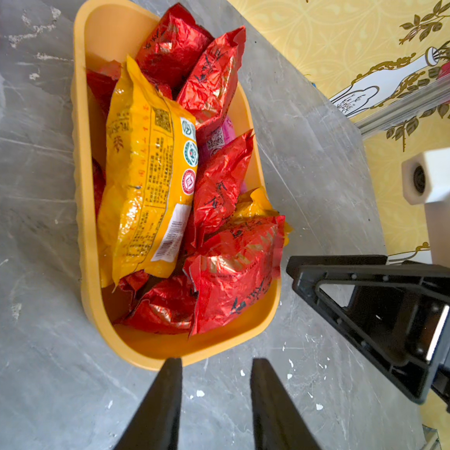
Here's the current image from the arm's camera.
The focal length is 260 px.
(1) Lateral offset, tool tip to the red tea bag at (173, 47)? A rough figure will do. Spell it out.
Solution: Three centimetres to the left.
(2) How far ahead of the fingertips is the red tea bag at (173, 47), measured along the gripper's pointing direction? A rough figure will do. Spell it out.
Solution: Seventeen centimetres.
(3) What is the vertical displacement of the red tea bag at (173, 47) from the gripper axis in the tool frame? A rough figure will do. Spell it out.
Solution: Eleven centimetres up.
